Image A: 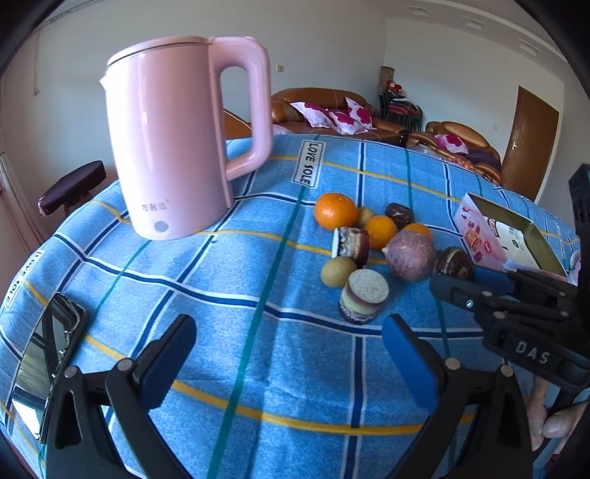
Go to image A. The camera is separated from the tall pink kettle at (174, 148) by 17.5cm.
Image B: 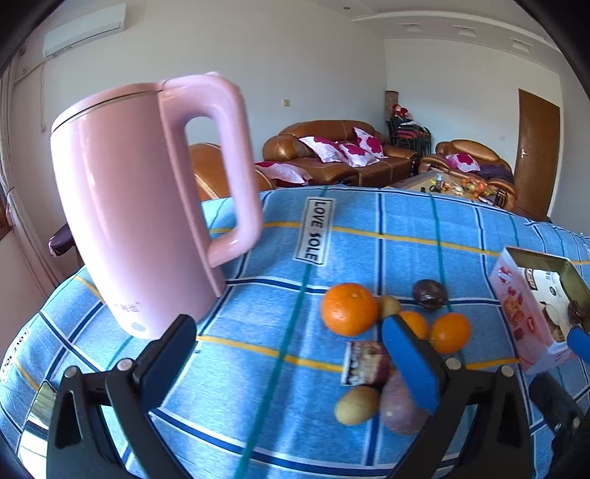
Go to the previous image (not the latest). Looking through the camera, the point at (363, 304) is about 14.6cm away.
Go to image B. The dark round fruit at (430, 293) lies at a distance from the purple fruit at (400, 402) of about 11.6cm.
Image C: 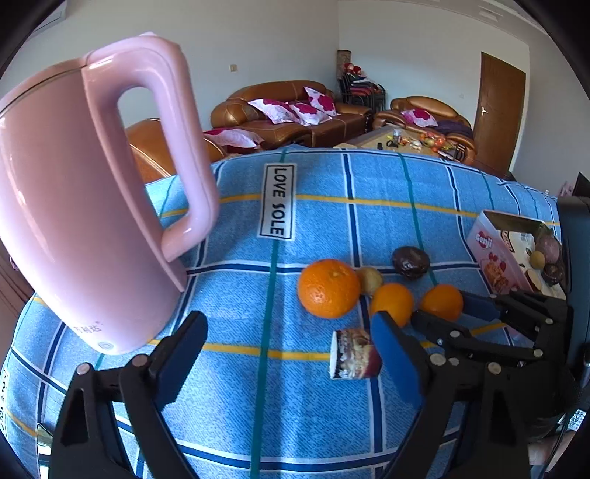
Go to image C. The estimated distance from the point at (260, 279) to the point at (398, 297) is 11.4cm.
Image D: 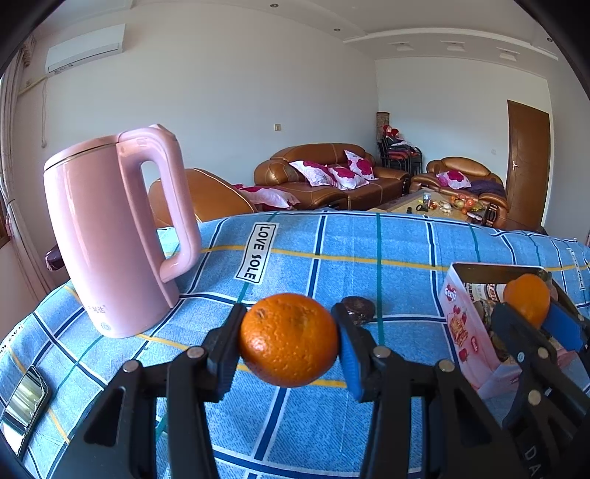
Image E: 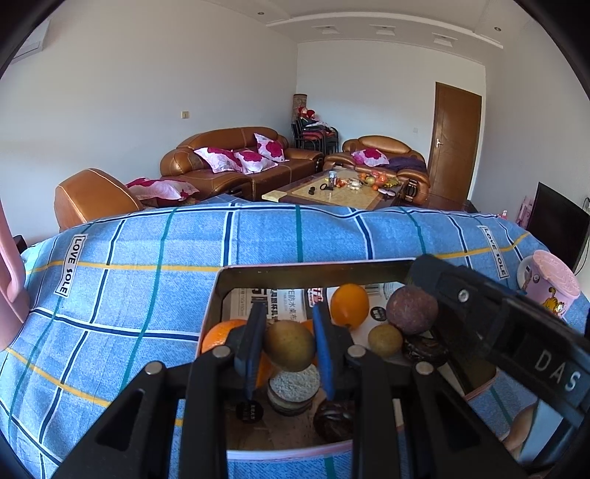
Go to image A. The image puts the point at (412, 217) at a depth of 24.5cm.
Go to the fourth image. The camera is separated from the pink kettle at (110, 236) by 16.9cm.
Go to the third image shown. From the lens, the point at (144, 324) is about 14.8cm away.
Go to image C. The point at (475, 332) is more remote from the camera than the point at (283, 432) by 3.3cm.
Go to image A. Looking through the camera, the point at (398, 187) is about 29.3cm away.
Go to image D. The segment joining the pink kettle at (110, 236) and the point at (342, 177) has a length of 237.0cm.
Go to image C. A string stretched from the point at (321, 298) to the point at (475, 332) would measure 14.9cm.
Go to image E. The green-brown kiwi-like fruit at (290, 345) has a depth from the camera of 9.8cm.
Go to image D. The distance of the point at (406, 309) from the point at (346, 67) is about 405.7cm.
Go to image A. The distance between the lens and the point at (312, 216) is 25.8cm.
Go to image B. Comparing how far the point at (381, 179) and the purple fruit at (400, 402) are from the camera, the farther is the point at (381, 179).
